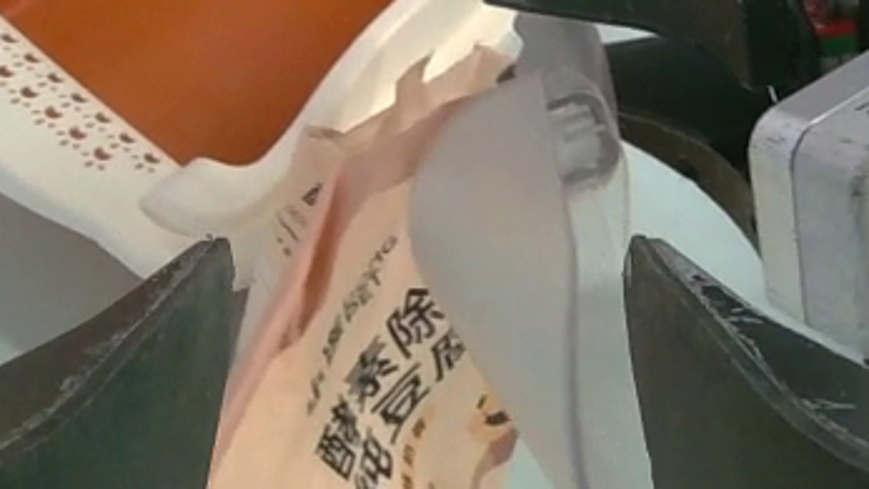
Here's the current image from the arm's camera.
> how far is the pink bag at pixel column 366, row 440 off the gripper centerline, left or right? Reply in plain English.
Maybe 2.5 cm left.
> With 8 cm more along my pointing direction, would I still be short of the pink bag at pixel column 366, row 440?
No.
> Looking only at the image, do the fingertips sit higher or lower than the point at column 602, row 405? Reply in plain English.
In the image, the fingertips appear higher than the point at column 602, row 405.
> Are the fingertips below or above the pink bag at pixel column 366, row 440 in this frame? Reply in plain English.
The fingertips appear above the pink bag at pixel column 366, row 440 in the frame.
